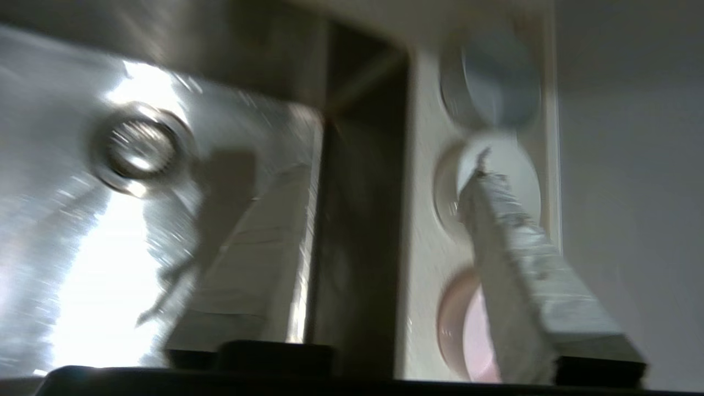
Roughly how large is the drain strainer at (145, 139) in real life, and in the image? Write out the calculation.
True size: about 11.7 cm
Opposite edges: (128, 192), (156, 109)
Size in the image = sqrt((156 - 128)^2 + (192 - 109)^2) = 88 px
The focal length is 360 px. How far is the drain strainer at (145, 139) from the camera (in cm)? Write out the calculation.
Distance = focal length * true size / size in the image = 360 * 11.7 / 88 = 47.9 cm
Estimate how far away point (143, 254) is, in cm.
44.2
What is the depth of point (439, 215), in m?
0.37
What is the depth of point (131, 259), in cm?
43.5
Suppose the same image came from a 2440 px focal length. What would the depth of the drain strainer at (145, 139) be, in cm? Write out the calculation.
Distance = focal length * true size / size in the image = 2440 * 11.7 / 88 = 324.4 cm
